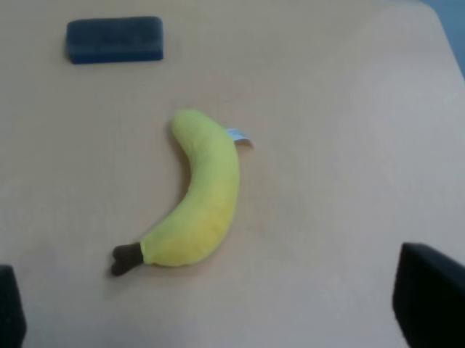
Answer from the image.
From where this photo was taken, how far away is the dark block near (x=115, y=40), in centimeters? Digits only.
52

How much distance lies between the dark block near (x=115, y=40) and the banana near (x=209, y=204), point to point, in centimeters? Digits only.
26

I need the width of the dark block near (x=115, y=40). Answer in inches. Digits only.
2

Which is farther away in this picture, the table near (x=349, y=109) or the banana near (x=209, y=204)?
table

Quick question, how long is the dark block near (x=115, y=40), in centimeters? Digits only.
11

